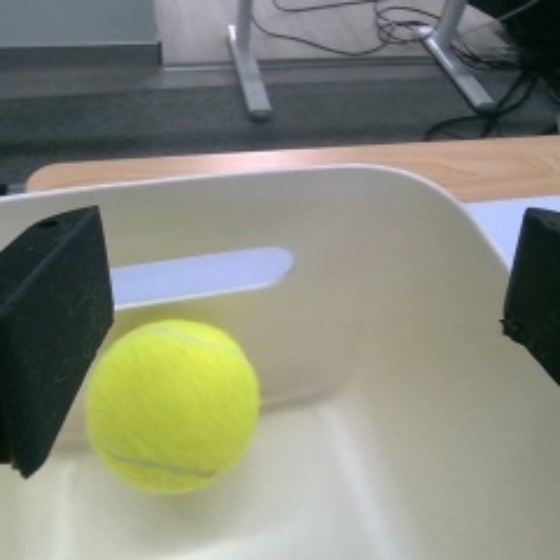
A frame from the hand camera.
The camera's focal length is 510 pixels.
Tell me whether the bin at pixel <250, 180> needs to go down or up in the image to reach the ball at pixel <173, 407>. Down
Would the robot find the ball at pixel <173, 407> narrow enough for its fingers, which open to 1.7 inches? No
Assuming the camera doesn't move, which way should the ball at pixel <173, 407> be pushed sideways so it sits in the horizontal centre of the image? Right
